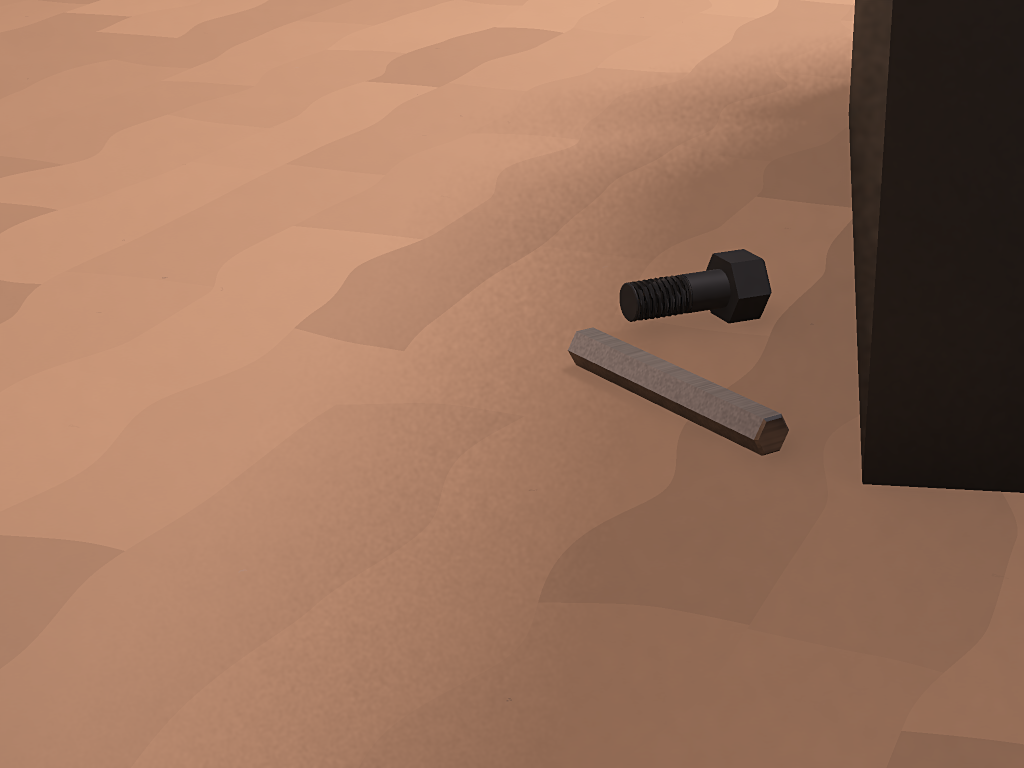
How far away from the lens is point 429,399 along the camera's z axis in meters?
0.359

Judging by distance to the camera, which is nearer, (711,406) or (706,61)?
(711,406)

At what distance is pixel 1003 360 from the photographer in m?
0.311

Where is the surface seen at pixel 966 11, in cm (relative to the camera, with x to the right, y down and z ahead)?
(6.6, -5.4, 29.3)

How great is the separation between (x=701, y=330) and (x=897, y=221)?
90 mm

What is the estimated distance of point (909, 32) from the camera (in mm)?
296

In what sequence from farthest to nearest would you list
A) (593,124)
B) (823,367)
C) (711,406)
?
1. (593,124)
2. (823,367)
3. (711,406)

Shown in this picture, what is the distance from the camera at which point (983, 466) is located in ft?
1.043

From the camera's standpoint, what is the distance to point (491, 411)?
35.3 centimetres

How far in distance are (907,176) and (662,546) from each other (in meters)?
0.067

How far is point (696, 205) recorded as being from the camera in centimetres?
47.6

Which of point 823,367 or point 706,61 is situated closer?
point 823,367

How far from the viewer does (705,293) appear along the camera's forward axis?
0.391m

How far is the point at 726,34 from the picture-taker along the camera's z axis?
0.671 m

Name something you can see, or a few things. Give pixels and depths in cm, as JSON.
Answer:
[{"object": "bolt", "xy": [712, 290], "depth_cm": 39.2}]

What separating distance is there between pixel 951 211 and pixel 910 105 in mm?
18

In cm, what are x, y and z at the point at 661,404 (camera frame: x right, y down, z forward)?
(2.6, 0.4, 35.4)

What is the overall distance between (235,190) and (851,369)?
182 millimetres
